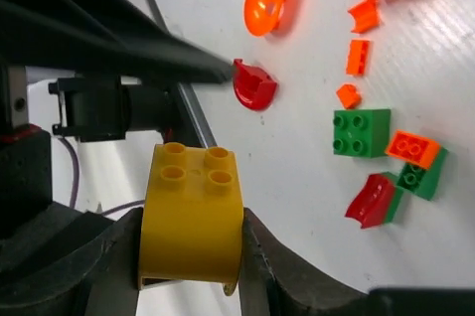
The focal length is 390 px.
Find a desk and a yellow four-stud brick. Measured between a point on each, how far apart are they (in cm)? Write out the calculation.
Desk: pixel (455, 50), depth ~ 21.7 cm
Yellow four-stud brick: pixel (189, 214), depth ~ 12.7 cm
Gap in the image plane ~ 16.7 cm
Depth gap = 21.7 - 12.7 = 9.0 cm
Total distance = sqrt(gap in the image plane**2 + depth gap**2) = sqrt(16.7**2 + 9.0**2) = 19.0 cm
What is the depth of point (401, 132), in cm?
23.2
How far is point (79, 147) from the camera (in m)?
1.093
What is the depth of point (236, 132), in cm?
41.4
